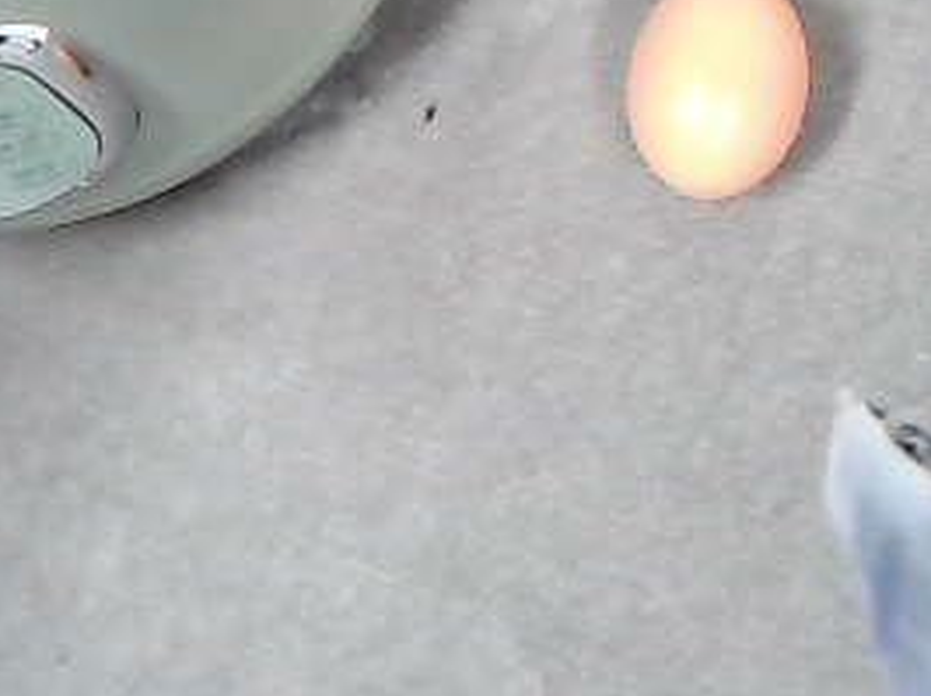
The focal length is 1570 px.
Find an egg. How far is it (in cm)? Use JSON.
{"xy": [715, 68], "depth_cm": 37.3}
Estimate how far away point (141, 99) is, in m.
0.380
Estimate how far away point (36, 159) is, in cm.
37.6
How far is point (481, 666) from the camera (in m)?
0.368
